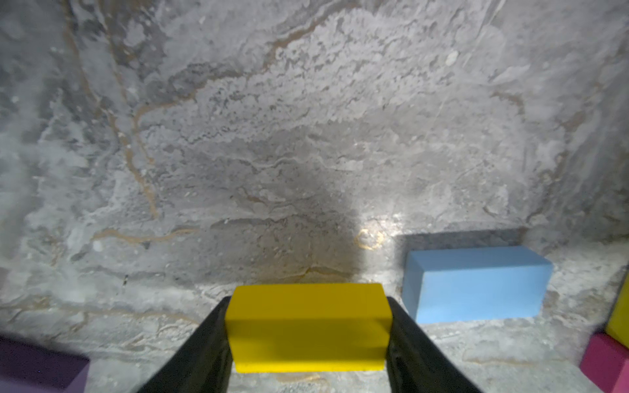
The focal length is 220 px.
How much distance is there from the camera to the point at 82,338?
11.1 cm

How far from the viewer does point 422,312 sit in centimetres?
10.1

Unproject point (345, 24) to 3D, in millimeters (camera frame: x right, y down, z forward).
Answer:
(13, -55, 80)

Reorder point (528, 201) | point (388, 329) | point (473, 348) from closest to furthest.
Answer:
point (388, 329) < point (528, 201) < point (473, 348)

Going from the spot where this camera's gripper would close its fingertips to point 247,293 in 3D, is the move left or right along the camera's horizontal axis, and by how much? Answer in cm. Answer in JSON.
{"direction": "left", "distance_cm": 2.5}

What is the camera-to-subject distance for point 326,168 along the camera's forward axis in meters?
0.095

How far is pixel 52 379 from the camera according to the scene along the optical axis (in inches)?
4.07

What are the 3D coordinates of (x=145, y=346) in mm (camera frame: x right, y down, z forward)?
(-86, 79, 115)

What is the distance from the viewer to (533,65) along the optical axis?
0.088 meters

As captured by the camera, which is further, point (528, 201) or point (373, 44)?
point (528, 201)

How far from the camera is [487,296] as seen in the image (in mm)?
101

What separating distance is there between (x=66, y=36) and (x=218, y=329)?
109 millimetres

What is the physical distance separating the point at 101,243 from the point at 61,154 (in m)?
0.038

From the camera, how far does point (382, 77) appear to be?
0.281ft

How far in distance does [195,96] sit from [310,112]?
0.146 ft

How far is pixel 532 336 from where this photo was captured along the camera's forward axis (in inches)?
5.06

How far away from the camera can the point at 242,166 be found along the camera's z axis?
0.304 ft

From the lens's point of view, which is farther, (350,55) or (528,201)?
(528,201)

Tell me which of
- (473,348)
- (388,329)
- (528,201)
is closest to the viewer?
(388,329)

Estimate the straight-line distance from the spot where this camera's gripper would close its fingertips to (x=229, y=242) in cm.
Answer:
4.6

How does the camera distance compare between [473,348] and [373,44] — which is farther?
[473,348]

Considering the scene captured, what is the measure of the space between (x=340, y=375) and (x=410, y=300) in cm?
6.5

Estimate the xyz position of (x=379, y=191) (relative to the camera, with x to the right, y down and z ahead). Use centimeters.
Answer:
(3.1, 0.2, 9.9)

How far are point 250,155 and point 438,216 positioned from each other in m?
0.090

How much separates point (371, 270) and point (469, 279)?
0.042m

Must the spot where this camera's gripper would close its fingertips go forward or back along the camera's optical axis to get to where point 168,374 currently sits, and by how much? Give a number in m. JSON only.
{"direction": "back", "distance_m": 0.037}

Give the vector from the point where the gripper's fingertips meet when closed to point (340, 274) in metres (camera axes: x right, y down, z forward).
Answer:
(0.015, -0.009, 0.015)
